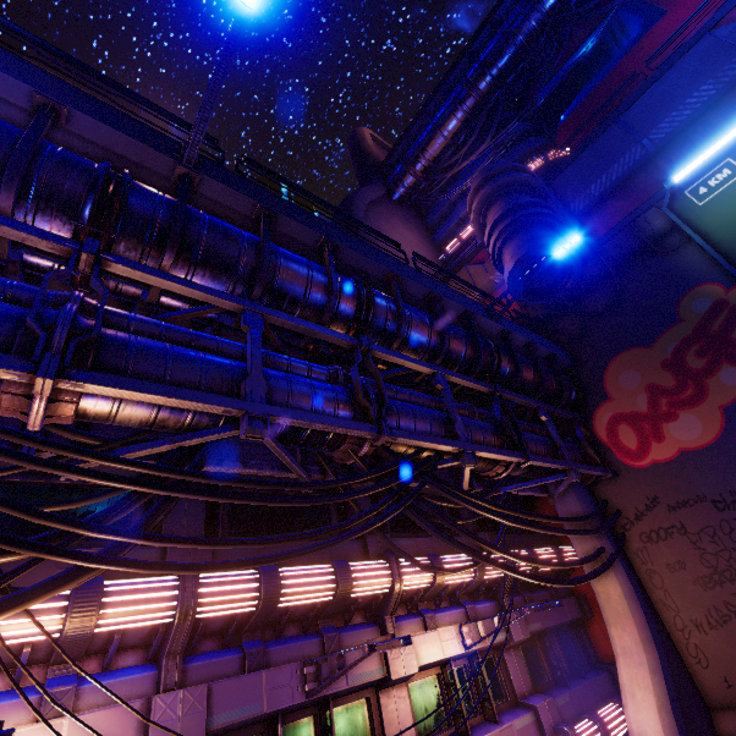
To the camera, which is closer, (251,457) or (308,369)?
(308,369)

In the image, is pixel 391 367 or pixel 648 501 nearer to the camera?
pixel 391 367

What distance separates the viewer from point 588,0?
3069cm

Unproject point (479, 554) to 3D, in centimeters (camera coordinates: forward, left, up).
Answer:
(821, -236, -392)

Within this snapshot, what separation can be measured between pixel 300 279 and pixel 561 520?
31.9 ft

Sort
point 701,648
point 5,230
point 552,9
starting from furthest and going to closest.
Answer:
1. point 552,9
2. point 701,648
3. point 5,230

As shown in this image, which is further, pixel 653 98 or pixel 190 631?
pixel 653 98

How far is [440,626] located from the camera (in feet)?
36.1

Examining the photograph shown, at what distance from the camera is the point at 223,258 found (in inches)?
275

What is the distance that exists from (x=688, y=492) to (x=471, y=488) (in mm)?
7041

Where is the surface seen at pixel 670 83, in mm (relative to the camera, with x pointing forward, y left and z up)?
(16739, -13127, 12318)

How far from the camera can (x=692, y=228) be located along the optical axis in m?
13.0

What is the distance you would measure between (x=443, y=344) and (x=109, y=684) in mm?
9219

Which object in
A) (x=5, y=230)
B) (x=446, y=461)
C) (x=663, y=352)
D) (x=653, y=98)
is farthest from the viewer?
(x=653, y=98)

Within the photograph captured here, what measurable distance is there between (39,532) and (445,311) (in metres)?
10.6

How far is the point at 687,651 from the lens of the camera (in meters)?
11.2

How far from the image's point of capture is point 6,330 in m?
4.70

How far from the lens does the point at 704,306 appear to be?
12797mm

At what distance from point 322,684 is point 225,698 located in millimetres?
1745

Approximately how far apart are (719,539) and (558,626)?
616cm

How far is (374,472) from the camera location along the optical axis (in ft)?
24.3

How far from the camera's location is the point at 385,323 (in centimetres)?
919

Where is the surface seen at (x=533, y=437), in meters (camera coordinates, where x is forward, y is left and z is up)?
(11.91, -5.08, -2.11)
